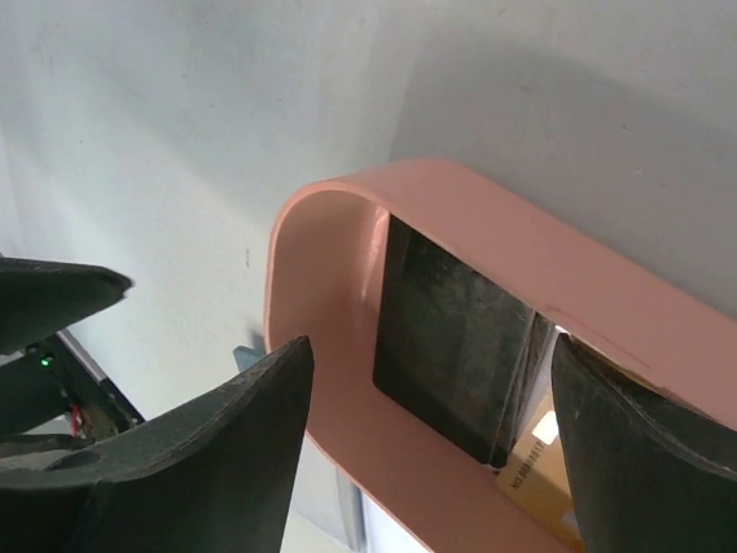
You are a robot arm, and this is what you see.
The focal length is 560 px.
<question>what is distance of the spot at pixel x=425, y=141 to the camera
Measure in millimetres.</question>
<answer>About 169 millimetres</answer>
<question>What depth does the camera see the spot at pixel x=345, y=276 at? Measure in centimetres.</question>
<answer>About 19.2 centimetres</answer>
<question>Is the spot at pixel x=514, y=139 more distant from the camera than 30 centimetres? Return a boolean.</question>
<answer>False</answer>
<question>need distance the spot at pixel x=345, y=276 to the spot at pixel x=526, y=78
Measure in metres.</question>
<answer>About 0.087 metres</answer>
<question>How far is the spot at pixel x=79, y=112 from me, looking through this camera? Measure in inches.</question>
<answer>About 13.1 inches</answer>
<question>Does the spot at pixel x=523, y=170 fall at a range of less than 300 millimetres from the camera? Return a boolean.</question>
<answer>True</answer>
